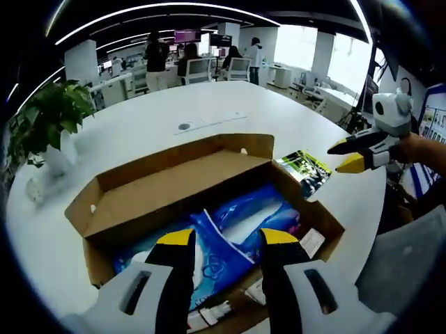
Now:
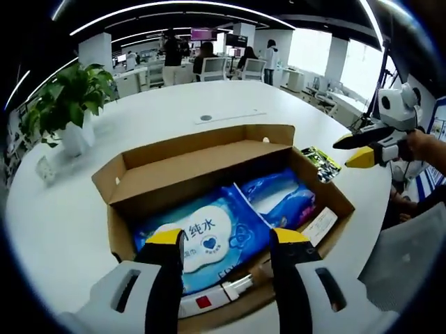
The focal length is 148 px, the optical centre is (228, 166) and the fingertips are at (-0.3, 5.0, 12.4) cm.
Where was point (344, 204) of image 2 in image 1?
[333, 225]
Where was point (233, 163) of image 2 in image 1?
[207, 186]
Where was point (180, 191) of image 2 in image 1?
[153, 218]
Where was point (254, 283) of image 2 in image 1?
[232, 309]
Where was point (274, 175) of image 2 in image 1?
[251, 196]
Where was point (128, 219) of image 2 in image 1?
[107, 246]
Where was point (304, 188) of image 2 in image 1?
[286, 208]
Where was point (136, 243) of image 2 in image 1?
[116, 270]
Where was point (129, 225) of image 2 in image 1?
[107, 254]
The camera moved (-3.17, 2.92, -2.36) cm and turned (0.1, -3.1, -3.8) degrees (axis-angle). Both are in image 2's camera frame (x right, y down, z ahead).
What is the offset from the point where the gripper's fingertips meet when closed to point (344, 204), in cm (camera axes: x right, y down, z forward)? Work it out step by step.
Same point in image 1: (333, 225)
Lens distortion: too large to triangulate
Depth ≈ 16.0 cm
Right of the camera ≈ 17.0 cm
Down from the camera ≈ 5.7 cm
From the fingertips = (right, down, depth) − fingertips = (17.0, 5.7, 16.0) − (-0.3, 5.0, 12.4) = (17.3, 0.7, 3.6) cm
Is that point where the fingertips would close? no
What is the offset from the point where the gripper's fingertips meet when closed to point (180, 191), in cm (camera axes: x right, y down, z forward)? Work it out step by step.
Same point in image 1: (153, 218)
Lens distortion: too large to triangulate
Depth ≈ 17.5 cm
Right of the camera ≈ -6.0 cm
Down from the camera ≈ 3.2 cm
From the fingertips = (right, down, depth) − fingertips = (-6.0, 3.2, 17.5) − (-0.3, 5.0, 12.4) = (-5.7, -1.8, 5.1) cm
Is that point where the fingertips would close? no
